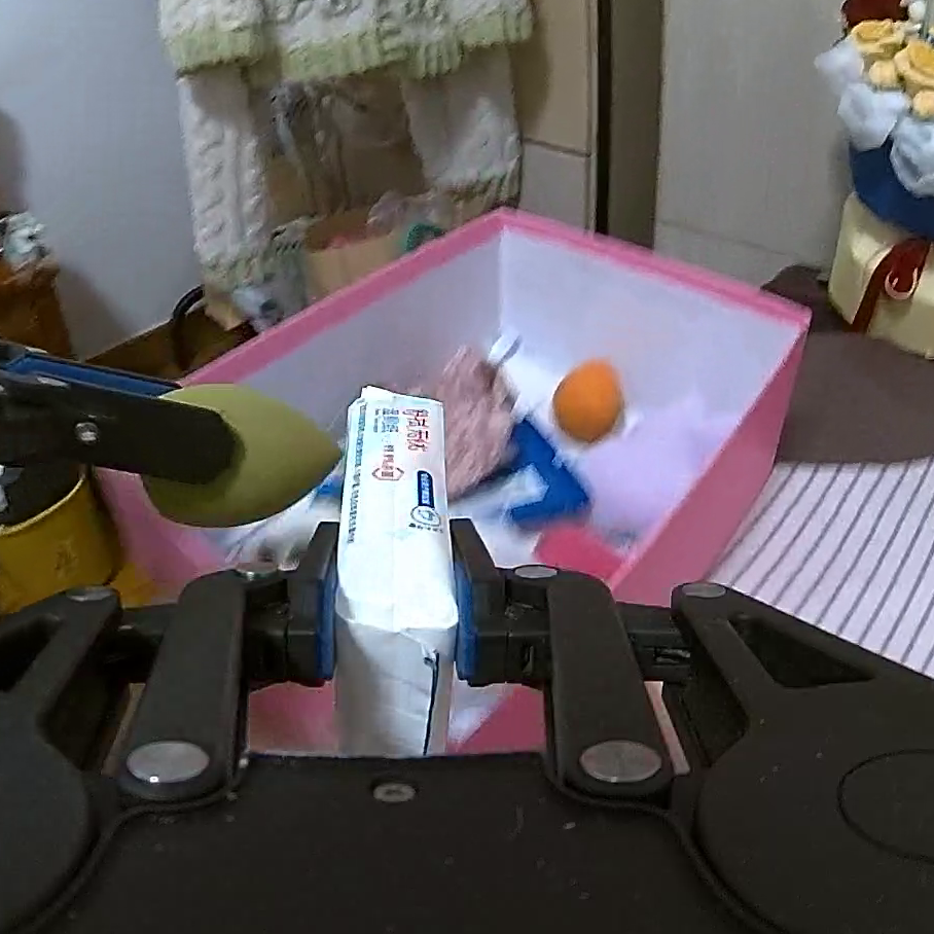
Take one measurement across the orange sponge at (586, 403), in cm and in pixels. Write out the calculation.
True span ≈ 4.4 cm
Opposite edges: (554, 420), (620, 387)
Span in pixels = √((620 - 554)² + (420 - 387)²) = 74 px
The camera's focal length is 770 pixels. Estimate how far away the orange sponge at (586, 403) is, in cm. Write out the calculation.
Distance = focal length · true span / span in pixels = 770 · 4.4 / 74 = 45.8 cm
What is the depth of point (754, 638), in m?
0.082
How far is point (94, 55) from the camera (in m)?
1.370
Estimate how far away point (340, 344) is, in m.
0.403
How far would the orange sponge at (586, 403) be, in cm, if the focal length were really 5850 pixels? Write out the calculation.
Distance = focal length · true span / span in pixels = 5850 · 4.4 / 74 = 347.8 cm
